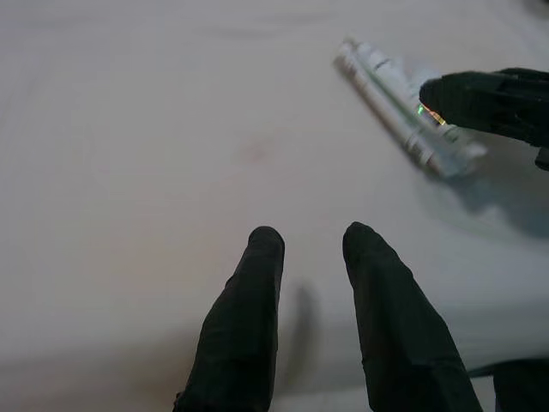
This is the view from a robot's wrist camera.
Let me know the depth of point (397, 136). The depth is 24.1 centimetres.
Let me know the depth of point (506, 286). The depth is 18.9 centimetres.
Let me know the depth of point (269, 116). The depth is 25.2 centimetres.
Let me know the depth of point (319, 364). The depth is 18.7 centimetres.
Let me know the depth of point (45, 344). The depth is 17.3 centimetres.
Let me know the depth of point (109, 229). The depth is 20.2 centimetres.
